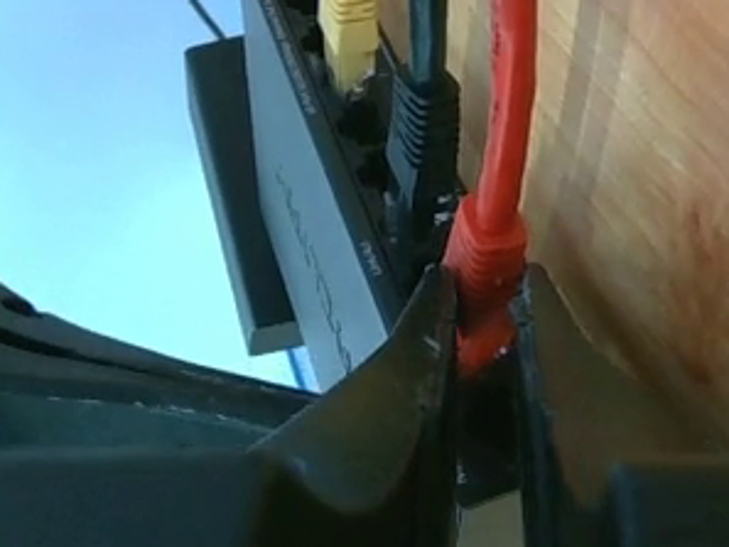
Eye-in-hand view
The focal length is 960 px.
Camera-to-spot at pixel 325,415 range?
9.5 centimeters

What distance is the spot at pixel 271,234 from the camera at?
29.7 centimeters

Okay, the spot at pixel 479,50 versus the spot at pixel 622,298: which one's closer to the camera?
the spot at pixel 622,298

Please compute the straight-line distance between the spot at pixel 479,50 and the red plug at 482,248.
4.5 centimeters

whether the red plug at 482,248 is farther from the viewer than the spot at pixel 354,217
no

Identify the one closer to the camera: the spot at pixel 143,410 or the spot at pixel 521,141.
the spot at pixel 521,141

